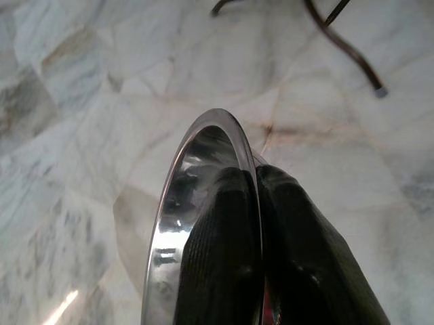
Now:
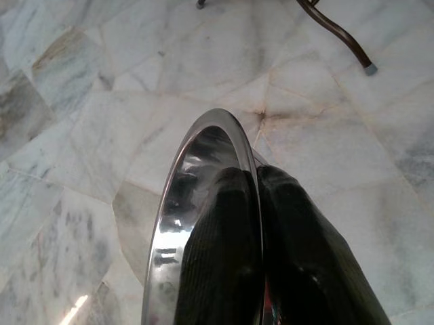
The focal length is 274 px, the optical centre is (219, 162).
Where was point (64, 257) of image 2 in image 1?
[60, 257]
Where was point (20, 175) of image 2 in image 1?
[22, 171]
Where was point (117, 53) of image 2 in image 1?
[128, 55]
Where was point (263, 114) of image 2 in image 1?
[270, 129]
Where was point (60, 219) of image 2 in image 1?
[59, 219]
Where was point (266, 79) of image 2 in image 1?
[275, 93]
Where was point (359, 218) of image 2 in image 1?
[360, 241]
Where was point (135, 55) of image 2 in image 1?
[145, 59]
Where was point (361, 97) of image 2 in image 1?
[369, 119]
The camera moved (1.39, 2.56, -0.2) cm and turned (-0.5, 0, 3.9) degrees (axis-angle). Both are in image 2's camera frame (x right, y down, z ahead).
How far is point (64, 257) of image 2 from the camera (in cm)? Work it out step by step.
In image 1: (60, 257)
Lens distortion: small
Corrected for the turn = (60, 257) rotated by (0.5, 0, -3.9) degrees = (67, 265)
Shift in y = 265 - 257 = 8 px, too small to triangulate
Depth by eye ≈ 87.4 cm
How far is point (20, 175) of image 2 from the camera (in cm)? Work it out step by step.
In image 1: (22, 171)
Lens distortion: small
Corrected for the turn = (22, 171) rotated by (0.5, 0, -3.9) degrees = (23, 182)
Shift in y = 182 - 175 = 7 px, too small to triangulate
Depth by eye ≈ 103.9 cm
